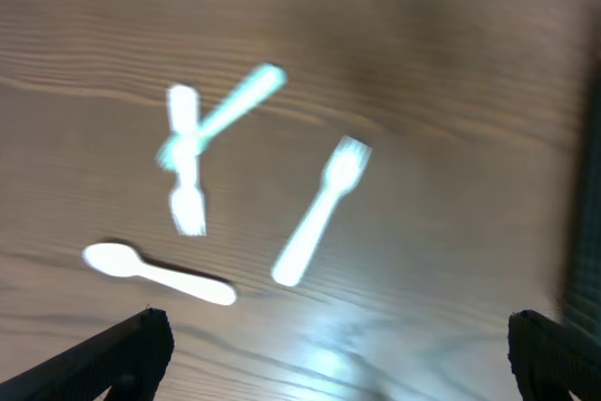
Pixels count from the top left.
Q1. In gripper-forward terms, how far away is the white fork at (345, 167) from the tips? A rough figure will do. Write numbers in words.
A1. twenty-seven centimetres

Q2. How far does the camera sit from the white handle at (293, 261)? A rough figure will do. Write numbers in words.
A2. thirty-seven centimetres

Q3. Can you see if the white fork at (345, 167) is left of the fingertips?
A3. nope

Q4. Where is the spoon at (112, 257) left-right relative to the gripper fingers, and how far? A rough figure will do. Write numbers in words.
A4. twenty-four centimetres left

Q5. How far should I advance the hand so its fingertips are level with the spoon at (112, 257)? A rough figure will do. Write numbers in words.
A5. twenty-five centimetres

